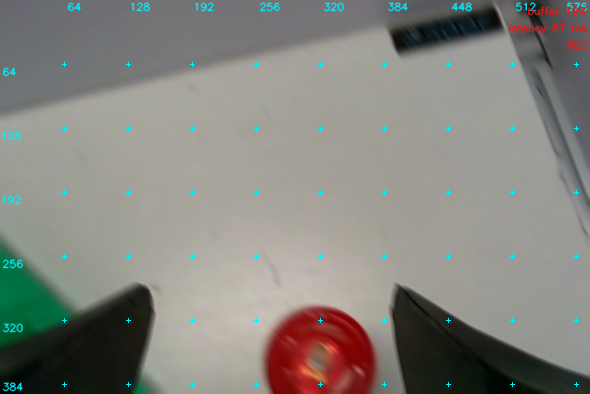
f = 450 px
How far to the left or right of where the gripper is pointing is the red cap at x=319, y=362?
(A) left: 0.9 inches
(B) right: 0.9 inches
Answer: B
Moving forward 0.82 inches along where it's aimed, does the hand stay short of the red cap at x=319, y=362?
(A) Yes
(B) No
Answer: A
